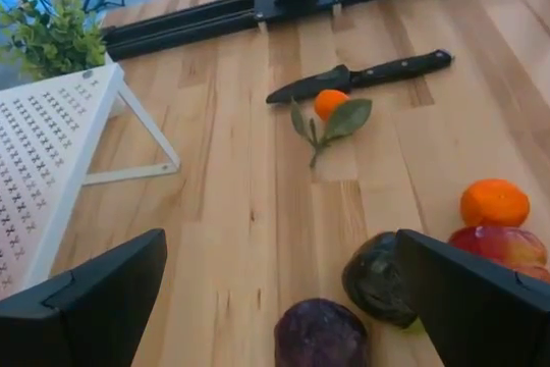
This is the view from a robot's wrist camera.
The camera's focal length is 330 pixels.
Centering the tool tip on the small orange located at (495, 205) calls for a sideways translation of 6.2 in right.
In the pointing direction, the distance still to close between the jaws and the small orange located at (495, 205) is 4.5 in.
